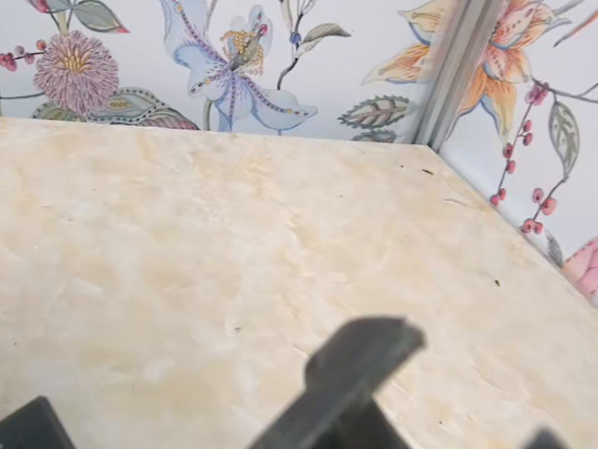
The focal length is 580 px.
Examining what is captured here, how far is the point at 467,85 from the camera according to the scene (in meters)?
0.766

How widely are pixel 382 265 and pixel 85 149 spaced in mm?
300

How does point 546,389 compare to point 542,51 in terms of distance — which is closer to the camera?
point 546,389

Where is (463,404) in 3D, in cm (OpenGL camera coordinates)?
(10.8, -11.5, -40.2)

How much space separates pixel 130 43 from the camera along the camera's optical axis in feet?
2.058

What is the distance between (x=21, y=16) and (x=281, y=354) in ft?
1.410

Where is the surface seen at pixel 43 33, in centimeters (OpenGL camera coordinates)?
(-26.8, 18.4, -59.0)

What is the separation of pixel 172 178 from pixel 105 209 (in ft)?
0.285

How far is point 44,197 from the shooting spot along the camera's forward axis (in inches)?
18.50

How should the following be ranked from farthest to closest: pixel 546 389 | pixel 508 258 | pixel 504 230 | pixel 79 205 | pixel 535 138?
pixel 535 138 > pixel 504 230 > pixel 508 258 > pixel 79 205 > pixel 546 389

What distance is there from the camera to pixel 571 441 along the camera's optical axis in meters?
0.402

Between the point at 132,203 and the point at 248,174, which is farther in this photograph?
the point at 248,174

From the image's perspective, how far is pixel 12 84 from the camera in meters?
0.600

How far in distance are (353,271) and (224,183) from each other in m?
0.154

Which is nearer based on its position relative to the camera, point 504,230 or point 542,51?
point 504,230

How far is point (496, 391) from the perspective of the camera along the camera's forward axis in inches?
16.67

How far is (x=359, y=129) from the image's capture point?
78.0 cm

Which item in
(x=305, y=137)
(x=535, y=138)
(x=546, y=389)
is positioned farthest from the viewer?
(x=305, y=137)

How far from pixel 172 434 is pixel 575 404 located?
0.290m

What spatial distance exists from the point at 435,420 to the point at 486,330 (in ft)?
0.398

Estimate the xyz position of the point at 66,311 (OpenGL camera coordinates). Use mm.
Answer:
(-160, -54, -370)

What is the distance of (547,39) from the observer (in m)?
0.668

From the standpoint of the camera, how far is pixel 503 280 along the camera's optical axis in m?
0.548
